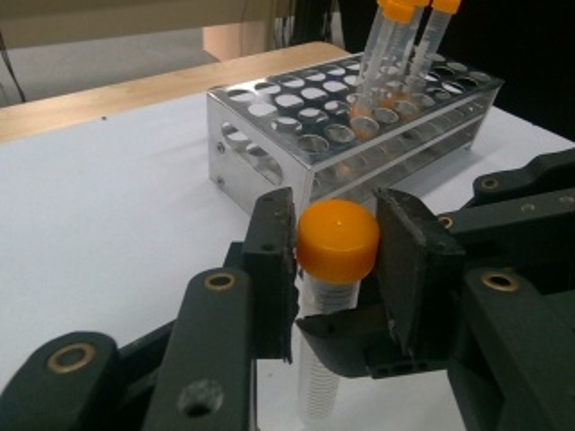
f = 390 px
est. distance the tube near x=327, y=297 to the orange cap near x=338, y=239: 2.1 centimetres
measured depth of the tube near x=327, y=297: 10.1 centimetres
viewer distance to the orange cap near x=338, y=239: 8.7 centimetres
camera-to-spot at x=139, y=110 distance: 37.7 centimetres
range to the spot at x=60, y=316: 21.3 centimetres
